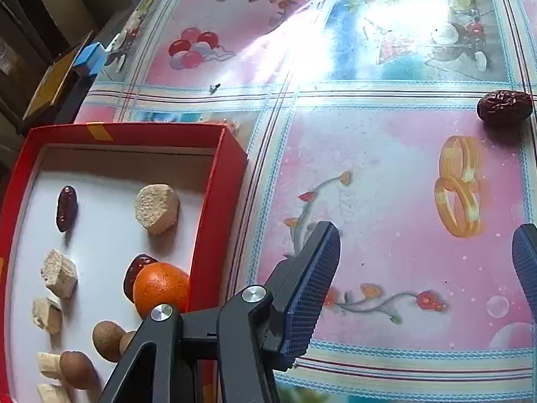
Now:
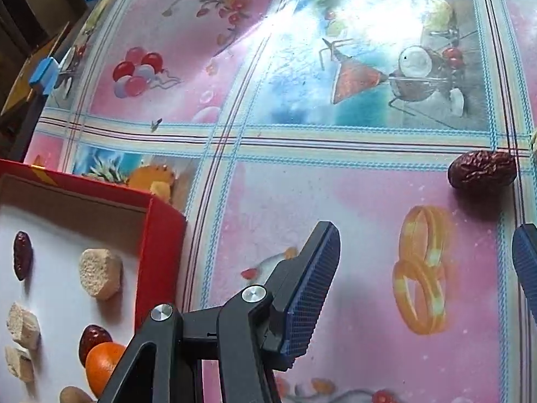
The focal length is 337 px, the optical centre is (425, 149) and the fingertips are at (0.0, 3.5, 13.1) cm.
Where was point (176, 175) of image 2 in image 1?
[236, 125]
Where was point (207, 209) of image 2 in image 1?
[268, 148]
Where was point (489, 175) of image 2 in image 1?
[510, 106]
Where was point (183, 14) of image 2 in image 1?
[236, 1]
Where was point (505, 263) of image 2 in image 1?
[528, 179]
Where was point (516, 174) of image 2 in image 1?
[532, 111]
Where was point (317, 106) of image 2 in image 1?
[364, 66]
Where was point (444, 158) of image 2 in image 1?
[473, 101]
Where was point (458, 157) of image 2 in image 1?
[485, 95]
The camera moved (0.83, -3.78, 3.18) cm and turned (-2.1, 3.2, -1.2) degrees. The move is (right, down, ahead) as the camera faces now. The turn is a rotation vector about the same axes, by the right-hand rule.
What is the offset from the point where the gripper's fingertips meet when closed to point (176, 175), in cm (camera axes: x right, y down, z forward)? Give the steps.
Same point in image 1: (236, 125)
Lens distortion: too large to triangulate
Depth ≈ 14.4 cm
Right of the camera ≈ -13.3 cm
Down from the camera ≈ 1.4 cm
Offset = (right, down, depth) − fingertips = (-13.3, 1.4, 14.4) − (0.0, 3.5, 13.1) = (-13.3, -2.1, 1.3) cm
Between the fingers? no
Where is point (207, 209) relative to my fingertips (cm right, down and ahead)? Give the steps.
Same point in image 1: (268, 148)
Lens distortion: too large to triangulate
Depth ≈ 13.6 cm
Right of the camera ≈ -10.5 cm
Down from the camera ≈ 2.9 cm
Offset = (right, down, depth) − fingertips = (-10.5, 2.9, 13.6) − (0.0, 3.5, 13.1) = (-10.5, -0.6, 0.5) cm
Between the fingers? no
